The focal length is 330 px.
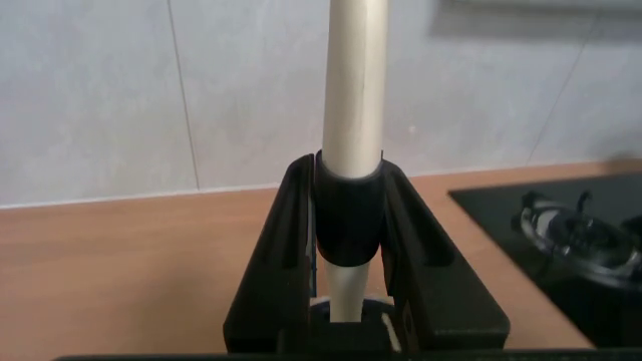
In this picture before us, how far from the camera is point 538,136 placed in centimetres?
84.3

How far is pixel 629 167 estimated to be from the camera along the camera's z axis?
885mm

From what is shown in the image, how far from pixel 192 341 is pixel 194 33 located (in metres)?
0.436

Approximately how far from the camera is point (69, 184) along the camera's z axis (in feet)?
1.898

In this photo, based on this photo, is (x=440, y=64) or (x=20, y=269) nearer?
(x=20, y=269)

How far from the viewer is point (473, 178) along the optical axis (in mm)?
782

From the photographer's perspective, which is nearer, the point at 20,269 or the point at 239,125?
the point at 20,269

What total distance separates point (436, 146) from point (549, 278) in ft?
1.181

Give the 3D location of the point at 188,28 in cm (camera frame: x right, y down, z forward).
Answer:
(-20.0, -23.9, 49.1)

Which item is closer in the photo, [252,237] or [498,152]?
[252,237]

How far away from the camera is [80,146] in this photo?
54.7cm

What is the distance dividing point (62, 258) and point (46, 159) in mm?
199

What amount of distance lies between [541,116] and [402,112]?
15.59 inches

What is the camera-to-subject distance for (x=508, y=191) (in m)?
0.737

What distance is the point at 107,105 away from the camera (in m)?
0.522

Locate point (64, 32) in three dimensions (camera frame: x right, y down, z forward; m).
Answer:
(-0.360, -0.216, 0.453)

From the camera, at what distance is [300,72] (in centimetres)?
57.6
